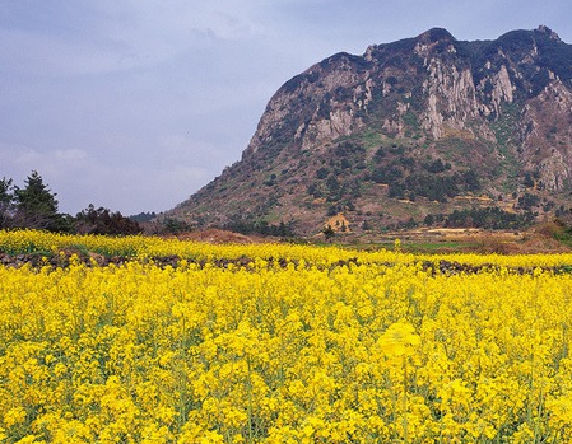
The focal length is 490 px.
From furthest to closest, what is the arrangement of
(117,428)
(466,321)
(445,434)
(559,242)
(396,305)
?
1. (559,242)
2. (396,305)
3. (466,321)
4. (117,428)
5. (445,434)

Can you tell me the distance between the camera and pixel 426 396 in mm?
4685

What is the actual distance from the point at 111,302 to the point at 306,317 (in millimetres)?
4243

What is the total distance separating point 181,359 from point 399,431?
3659 mm

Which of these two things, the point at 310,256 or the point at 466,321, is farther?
the point at 310,256

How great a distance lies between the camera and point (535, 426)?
4.20m

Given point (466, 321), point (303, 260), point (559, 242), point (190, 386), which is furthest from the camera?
point (559, 242)

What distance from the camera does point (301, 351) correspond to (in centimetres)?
699

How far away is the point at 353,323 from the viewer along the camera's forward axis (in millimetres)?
8555

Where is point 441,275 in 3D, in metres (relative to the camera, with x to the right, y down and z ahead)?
(5.76, 2.04, 16.87)

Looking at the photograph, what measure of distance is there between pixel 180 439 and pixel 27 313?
766cm

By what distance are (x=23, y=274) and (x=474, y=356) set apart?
44.4 ft

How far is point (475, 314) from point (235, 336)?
642 centimetres

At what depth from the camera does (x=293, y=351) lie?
7441 millimetres

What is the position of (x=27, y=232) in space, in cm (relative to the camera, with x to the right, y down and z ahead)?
(-1423, 111, 3268)

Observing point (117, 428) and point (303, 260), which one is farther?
point (303, 260)

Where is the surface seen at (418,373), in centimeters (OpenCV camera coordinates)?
(123, 142, 418)

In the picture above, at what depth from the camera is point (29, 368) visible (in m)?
6.55

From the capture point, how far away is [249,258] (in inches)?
945

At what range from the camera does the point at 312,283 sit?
42.3ft

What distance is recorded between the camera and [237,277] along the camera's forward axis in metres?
14.1

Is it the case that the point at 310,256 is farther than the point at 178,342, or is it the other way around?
the point at 310,256

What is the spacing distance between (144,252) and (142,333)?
16.2 meters
